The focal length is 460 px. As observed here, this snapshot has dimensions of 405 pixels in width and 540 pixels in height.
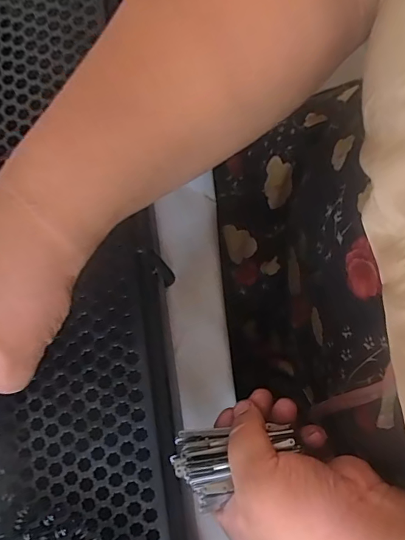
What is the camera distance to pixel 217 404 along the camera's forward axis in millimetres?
360

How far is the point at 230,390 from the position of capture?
14.51 inches

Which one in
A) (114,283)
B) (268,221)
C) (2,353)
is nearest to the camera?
(2,353)

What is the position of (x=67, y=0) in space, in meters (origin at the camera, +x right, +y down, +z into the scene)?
(-0.084, -0.175, 0.392)

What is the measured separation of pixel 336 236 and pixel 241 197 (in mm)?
166

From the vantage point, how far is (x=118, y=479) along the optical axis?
0.268m

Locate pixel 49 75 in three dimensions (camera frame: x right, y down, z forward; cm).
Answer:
(-9.5, -12.2, 37.6)

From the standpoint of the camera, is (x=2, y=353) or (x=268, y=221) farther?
(x=268, y=221)

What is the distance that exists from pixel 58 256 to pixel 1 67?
0.194m

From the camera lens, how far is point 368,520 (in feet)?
0.664

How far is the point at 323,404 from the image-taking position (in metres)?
0.299

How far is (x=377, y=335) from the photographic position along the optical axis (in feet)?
0.865

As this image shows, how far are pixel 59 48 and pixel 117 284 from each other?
174 mm

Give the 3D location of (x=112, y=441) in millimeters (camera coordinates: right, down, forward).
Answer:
(-53, 106, 278)

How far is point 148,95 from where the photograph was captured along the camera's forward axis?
25.5 cm

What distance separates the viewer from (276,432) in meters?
0.271

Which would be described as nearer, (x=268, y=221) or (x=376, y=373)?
(x=376, y=373)

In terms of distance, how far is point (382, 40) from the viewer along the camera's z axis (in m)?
0.242

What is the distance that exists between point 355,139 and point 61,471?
0.949 feet

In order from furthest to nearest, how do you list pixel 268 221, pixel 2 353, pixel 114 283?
1. pixel 268 221
2. pixel 114 283
3. pixel 2 353

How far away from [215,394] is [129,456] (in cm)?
10.8

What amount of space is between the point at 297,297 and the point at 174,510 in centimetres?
18.6
